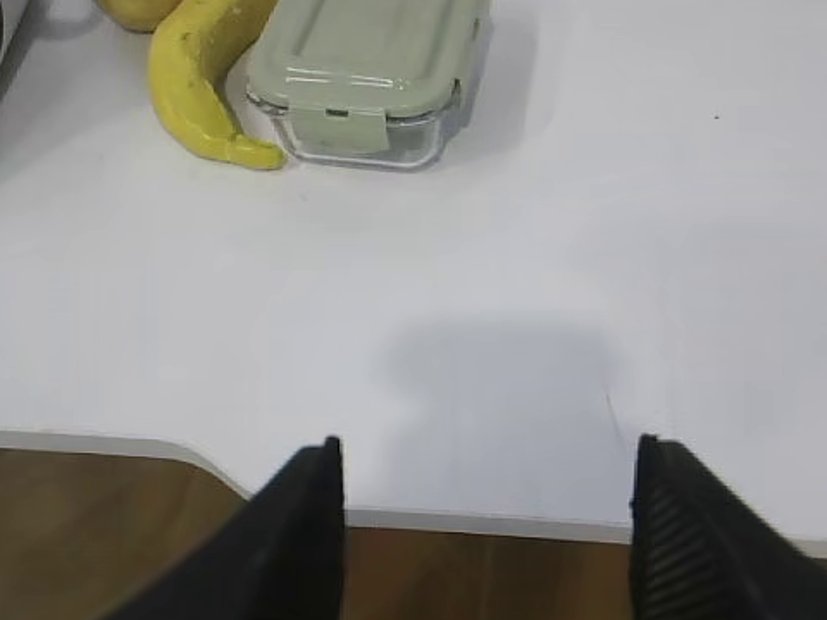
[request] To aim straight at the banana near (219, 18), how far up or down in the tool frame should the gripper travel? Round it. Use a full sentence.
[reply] In the gripper frame, the banana near (219, 18)'s up/down displacement from the approach line is 3cm up.
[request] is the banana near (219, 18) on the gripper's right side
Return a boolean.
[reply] false
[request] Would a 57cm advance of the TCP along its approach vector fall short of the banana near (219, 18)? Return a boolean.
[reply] false
